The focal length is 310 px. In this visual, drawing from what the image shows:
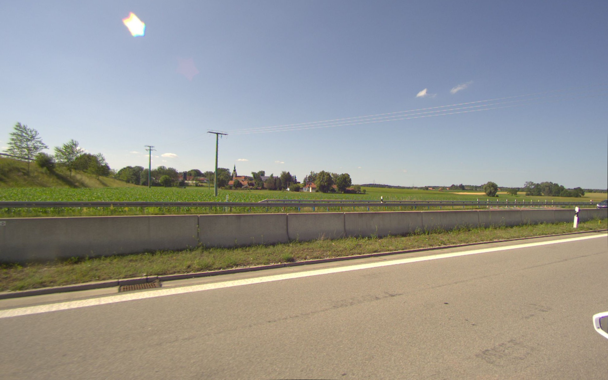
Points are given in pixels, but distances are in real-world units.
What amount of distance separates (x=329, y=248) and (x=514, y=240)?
7.09 m

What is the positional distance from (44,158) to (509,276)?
9166 centimetres

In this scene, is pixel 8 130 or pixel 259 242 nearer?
pixel 259 242

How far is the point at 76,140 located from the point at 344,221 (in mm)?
91495

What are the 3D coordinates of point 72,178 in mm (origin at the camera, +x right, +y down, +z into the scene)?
(-57180, -3152, 76082)

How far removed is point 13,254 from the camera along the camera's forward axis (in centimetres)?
552

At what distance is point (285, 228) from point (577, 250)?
26.9ft

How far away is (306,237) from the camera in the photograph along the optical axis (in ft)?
28.1

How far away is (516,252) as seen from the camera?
8.32 m

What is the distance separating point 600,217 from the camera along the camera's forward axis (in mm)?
19275

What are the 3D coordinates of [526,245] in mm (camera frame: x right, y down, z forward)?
(6778, 1580, 9596)

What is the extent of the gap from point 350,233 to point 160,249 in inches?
205

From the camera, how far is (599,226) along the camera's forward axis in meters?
16.3

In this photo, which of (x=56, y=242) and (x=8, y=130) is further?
(x=8, y=130)

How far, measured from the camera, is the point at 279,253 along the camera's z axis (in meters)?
6.91

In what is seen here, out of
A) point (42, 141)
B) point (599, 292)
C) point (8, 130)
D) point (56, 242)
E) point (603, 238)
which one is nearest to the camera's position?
point (599, 292)

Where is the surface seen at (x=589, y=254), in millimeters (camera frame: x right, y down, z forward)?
(7401, 1571, 8144)

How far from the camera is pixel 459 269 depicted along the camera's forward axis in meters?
6.37

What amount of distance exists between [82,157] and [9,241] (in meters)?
90.4

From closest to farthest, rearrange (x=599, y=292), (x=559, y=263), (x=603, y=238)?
(x=599, y=292), (x=559, y=263), (x=603, y=238)

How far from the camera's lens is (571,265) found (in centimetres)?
692

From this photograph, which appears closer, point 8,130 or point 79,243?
point 79,243

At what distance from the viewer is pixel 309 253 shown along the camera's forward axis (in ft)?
24.0
